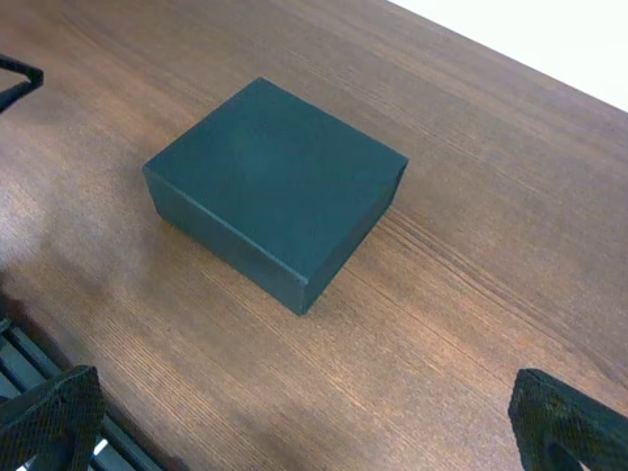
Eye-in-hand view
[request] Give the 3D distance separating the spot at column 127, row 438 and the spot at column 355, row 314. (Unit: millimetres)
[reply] Around 235 millimetres.
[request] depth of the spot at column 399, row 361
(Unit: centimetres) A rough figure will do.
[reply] Around 42 centimetres.
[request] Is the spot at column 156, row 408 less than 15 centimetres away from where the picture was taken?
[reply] Nope.
